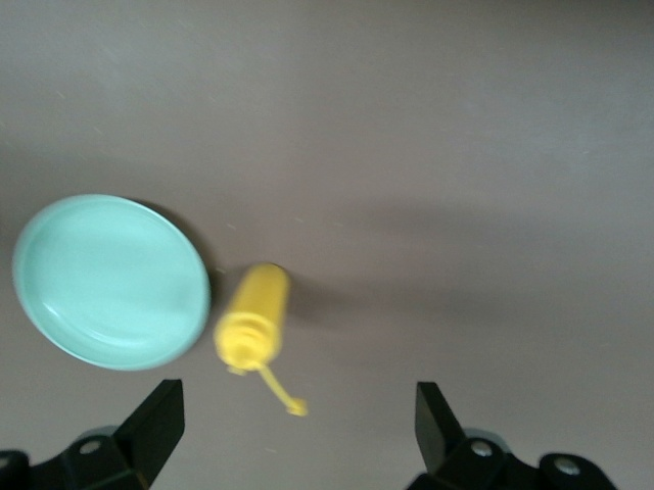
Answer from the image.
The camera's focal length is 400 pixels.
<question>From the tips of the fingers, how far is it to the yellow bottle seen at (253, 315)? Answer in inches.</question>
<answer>6.2 inches</answer>
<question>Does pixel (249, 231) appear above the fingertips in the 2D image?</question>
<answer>yes</answer>
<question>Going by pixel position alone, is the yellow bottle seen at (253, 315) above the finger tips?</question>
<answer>yes</answer>
